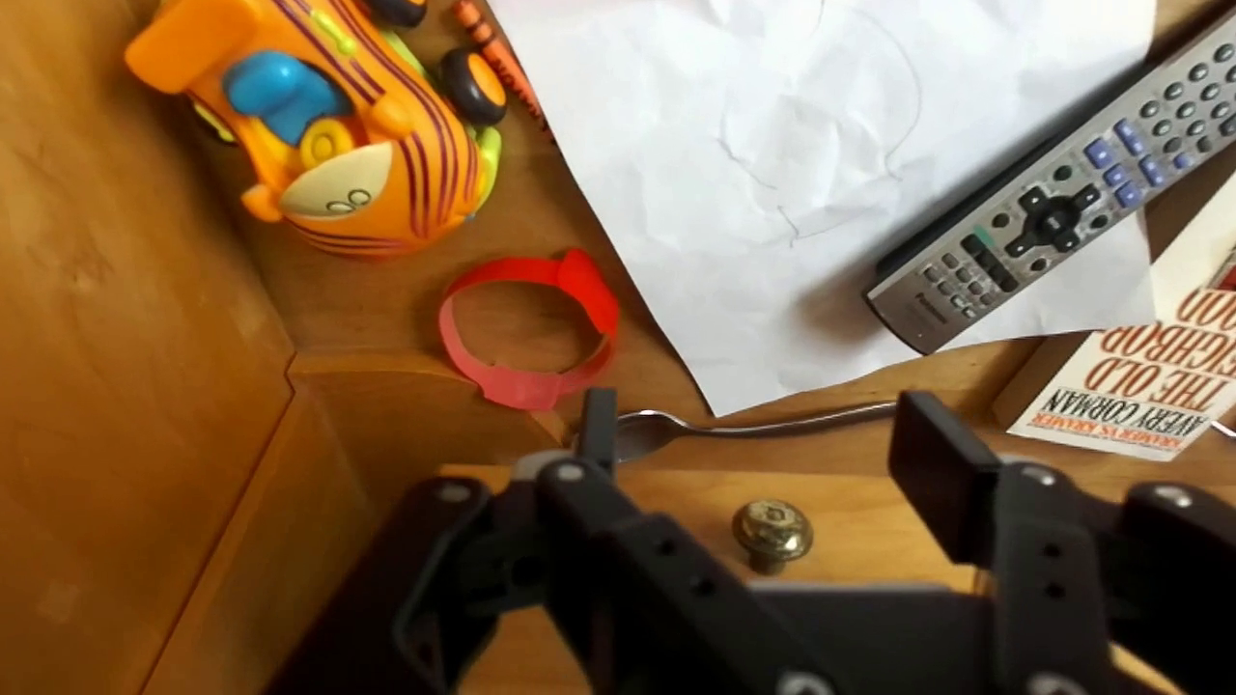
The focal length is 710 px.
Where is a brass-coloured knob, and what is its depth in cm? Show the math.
Position in the image: (774, 534)
Opposite edges: (757, 500), (788, 560)
Size in the image = √((788 − 757)² + (560 − 500)²) = 68 px
True size ≈ 1.8 cm
Depth = focal length × true size ÷ size in the image = 710 × 1.8 ÷ 68 = 18.8 cm
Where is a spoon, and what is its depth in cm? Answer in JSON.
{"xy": [650, 428], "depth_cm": 40.5}
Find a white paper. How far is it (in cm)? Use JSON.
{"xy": [778, 126], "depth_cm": 27.8}
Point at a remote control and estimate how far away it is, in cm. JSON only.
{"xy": [1096, 172], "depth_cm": 28.0}
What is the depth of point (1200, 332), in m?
0.336
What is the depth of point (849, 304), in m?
0.346
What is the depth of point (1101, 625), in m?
0.080
